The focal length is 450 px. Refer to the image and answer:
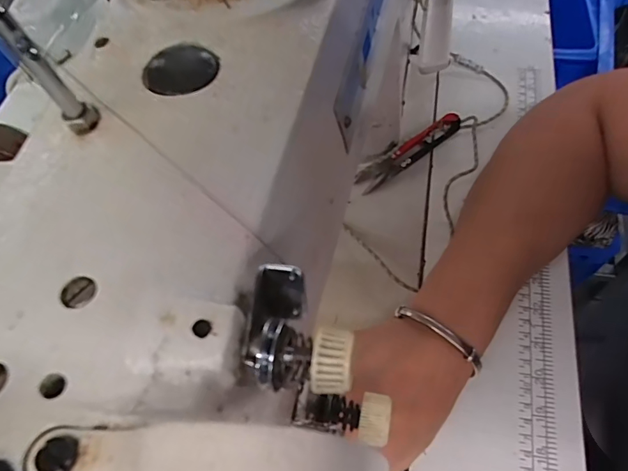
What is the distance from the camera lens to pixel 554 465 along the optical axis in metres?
0.256

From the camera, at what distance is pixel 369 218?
0.367 m

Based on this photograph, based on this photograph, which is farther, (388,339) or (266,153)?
(388,339)

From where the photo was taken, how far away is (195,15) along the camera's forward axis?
0.493ft

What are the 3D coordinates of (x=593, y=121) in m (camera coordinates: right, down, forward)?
(0.198, -0.081, 0.302)

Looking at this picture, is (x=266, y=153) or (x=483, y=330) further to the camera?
(x=483, y=330)

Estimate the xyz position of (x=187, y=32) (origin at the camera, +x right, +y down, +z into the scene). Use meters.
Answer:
(-0.037, -0.061, 0.146)

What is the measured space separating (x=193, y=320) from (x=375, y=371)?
0.532 feet

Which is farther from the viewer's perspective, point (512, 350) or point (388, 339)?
point (512, 350)

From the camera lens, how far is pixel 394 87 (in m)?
0.341

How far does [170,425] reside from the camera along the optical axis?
91mm

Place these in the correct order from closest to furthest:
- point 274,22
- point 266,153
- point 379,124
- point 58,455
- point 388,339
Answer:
point 58,455 → point 266,153 → point 274,22 → point 388,339 → point 379,124

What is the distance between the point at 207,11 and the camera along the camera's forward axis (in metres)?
0.150

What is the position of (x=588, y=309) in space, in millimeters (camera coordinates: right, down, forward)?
(669, 180, 1009)

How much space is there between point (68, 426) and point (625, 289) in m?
1.065

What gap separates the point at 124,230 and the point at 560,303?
0.306 meters

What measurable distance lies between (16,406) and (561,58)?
61.9 centimetres

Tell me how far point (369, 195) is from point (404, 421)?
201mm

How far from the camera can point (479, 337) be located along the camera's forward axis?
0.254 meters

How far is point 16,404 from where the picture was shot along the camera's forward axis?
0.093 m

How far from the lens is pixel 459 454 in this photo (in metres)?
0.268

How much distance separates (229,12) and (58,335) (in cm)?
10.7

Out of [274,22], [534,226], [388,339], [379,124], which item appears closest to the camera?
[274,22]
